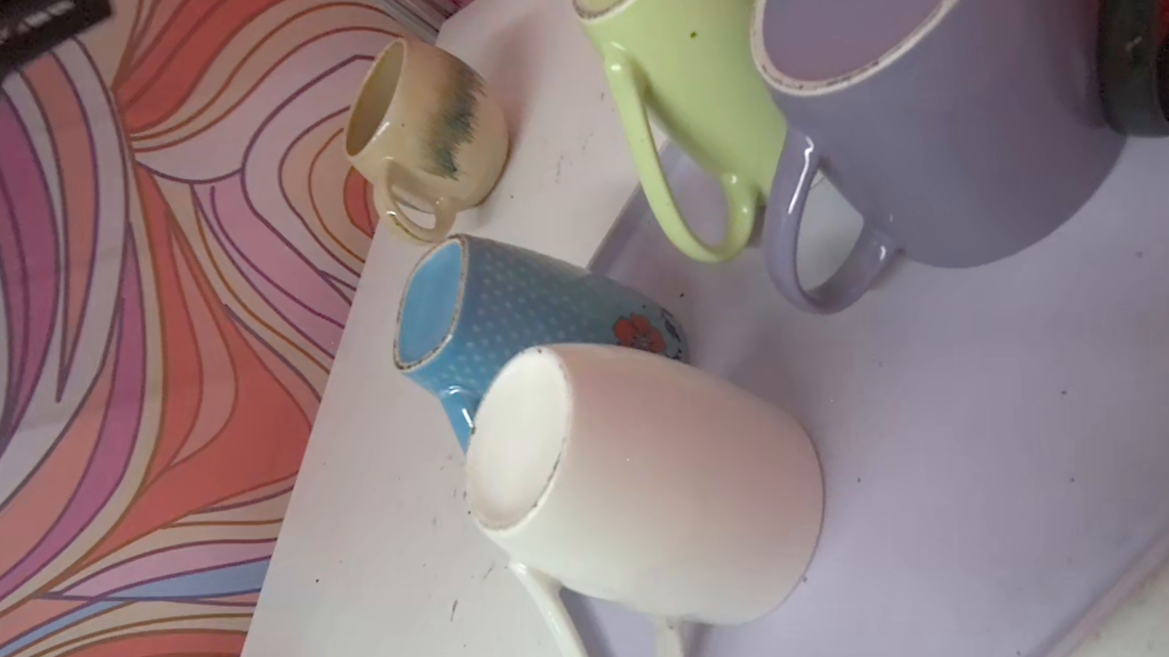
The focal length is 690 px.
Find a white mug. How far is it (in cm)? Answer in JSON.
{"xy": [655, 507], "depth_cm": 19.5}
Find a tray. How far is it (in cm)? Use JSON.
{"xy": [1070, 422], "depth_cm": 19.3}
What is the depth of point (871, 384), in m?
0.241
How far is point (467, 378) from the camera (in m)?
0.253
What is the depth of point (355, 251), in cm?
70.6
